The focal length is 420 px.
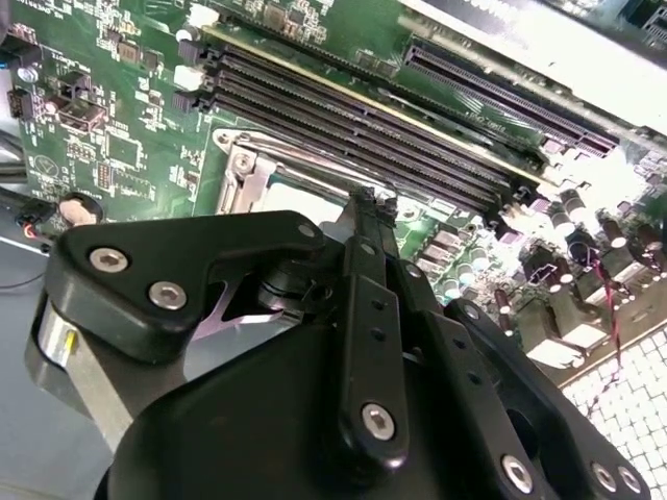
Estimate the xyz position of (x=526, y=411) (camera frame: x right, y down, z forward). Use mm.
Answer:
(45, 38, 95)

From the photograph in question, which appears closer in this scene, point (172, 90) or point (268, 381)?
point (268, 381)

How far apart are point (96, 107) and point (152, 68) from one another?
3.8 centimetres

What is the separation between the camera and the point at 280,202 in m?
0.199

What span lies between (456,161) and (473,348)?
0.109 meters

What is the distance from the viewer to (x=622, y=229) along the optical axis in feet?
0.632

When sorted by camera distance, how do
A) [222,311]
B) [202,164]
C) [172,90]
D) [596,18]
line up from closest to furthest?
[222,311]
[596,18]
[172,90]
[202,164]

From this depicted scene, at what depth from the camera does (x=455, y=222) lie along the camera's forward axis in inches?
7.99

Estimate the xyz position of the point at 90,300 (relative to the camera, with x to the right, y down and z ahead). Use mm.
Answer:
(-40, 9, 67)

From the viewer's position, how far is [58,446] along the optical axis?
0.188m

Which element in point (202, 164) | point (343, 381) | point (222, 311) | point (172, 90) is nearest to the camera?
point (343, 381)

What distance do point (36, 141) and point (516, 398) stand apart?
0.770 feet

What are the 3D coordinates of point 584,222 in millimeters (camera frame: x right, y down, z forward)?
(118, -12, 193)

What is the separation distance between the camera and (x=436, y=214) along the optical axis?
0.202 metres

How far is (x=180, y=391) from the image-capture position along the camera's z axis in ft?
0.205

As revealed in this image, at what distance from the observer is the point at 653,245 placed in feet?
0.600

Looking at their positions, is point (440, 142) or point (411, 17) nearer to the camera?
point (411, 17)

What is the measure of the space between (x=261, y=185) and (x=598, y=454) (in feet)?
0.519

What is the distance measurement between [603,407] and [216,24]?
0.764 ft

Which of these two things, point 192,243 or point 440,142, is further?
point 440,142

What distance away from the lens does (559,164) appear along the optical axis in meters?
0.174

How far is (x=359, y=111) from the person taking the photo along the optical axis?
16.7 cm

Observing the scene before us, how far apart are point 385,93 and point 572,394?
18.2 cm
